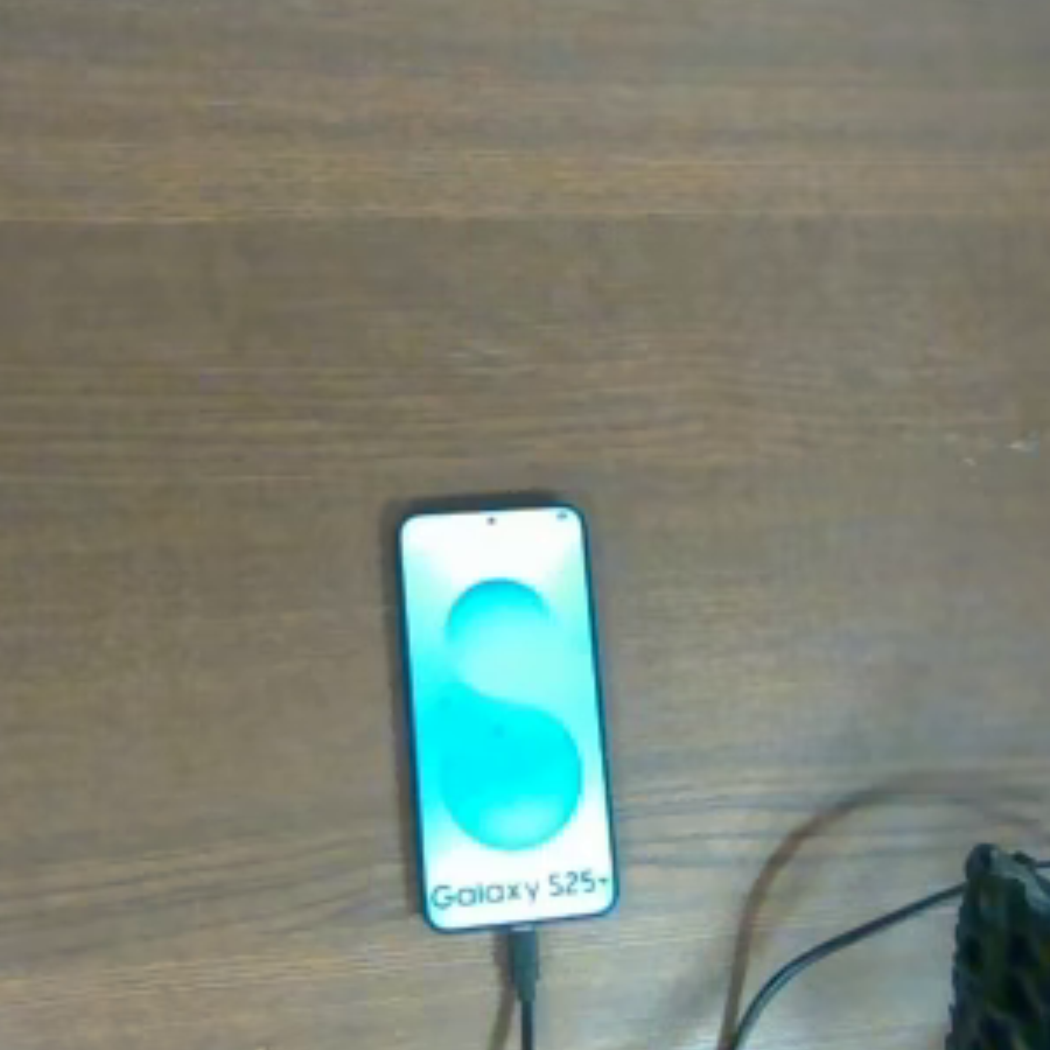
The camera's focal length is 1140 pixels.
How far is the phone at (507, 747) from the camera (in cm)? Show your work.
Real size ≈ 15.6 cm
Endpoints: (487, 510), (522, 921)
Size in pixels = sqrt((522 - 487)^2 + (921 - 510)^2) = 412 px
Distance = focal length * real size / size in pixels = 1140 * 15.6 / 412 = 43.2 cm
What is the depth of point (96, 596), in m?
0.426
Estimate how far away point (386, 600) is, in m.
0.443
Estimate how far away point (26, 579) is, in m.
0.423
